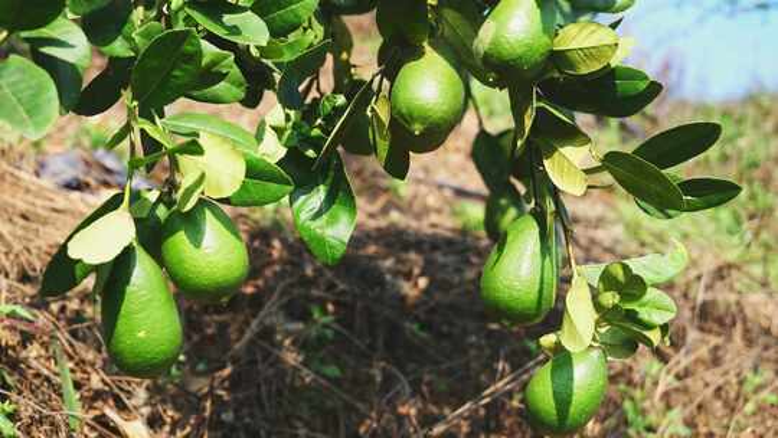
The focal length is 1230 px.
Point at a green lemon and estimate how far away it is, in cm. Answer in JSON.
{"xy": [140, 316], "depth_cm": 83.2}
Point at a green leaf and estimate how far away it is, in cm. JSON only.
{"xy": [604, 92], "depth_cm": 91.7}
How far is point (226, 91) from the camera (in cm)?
89.9
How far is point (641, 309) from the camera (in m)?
0.91
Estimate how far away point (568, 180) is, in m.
0.89
